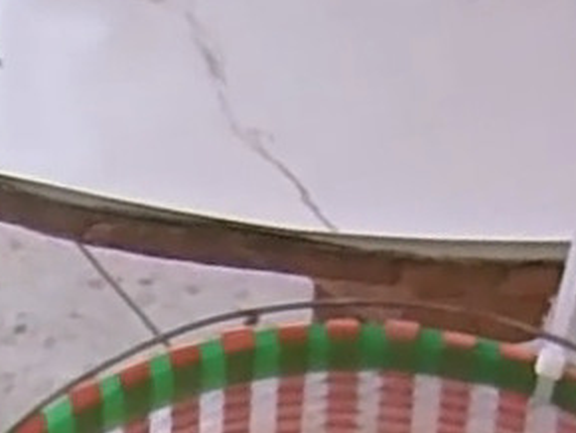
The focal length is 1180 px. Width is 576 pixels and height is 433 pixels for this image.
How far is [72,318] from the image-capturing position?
1270 millimetres

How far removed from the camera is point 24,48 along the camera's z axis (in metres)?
0.538

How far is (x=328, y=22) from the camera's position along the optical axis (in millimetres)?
553

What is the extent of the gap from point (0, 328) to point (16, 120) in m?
0.803

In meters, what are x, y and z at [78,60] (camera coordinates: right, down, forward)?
(-0.095, -0.071, 0.532)

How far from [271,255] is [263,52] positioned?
12.6 cm

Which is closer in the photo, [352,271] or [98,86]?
[352,271]

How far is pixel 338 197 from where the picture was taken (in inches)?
18.00

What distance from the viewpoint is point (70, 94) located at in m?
0.513

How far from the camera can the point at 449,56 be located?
1.754ft

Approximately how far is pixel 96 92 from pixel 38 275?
84.2 cm

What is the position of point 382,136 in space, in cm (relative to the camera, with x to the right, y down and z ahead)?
(3.9, -3.3, 48.9)

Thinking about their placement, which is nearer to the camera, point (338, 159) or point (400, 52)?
point (338, 159)

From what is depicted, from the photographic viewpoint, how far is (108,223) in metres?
0.454

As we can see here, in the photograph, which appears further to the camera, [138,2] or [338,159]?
[138,2]

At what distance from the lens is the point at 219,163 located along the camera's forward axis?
476mm

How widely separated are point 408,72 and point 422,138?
0.048m

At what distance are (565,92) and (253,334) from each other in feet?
0.718

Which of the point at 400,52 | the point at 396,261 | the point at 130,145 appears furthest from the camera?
the point at 400,52

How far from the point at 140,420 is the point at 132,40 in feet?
0.747

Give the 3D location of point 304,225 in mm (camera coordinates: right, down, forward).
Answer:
(6, 3, 440)

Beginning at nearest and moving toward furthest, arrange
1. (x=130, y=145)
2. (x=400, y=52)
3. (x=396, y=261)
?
(x=396, y=261), (x=130, y=145), (x=400, y=52)

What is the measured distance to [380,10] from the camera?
1.842ft
